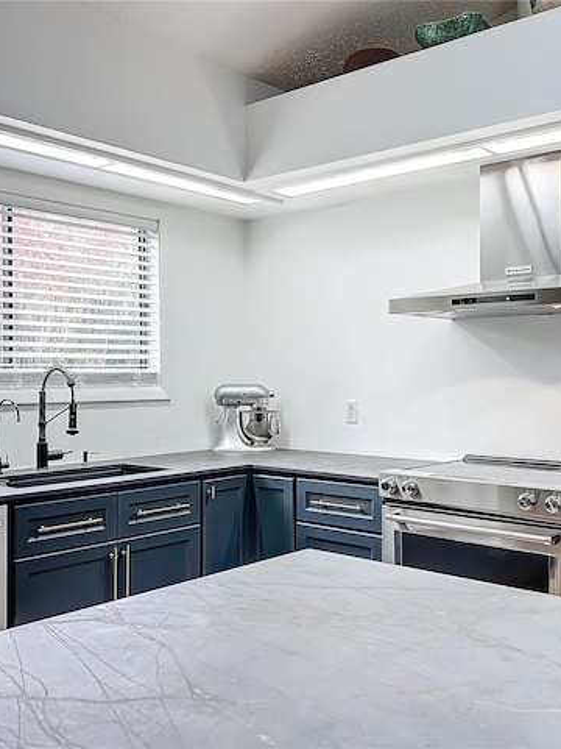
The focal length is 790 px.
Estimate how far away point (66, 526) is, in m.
2.83
